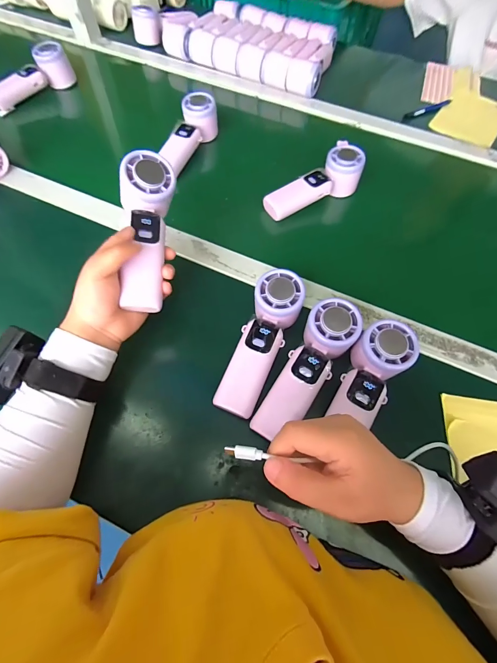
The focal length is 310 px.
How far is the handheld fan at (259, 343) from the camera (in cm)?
34.5
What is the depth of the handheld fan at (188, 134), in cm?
53.5
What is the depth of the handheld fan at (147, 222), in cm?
32.7
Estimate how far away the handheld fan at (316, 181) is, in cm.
47.4
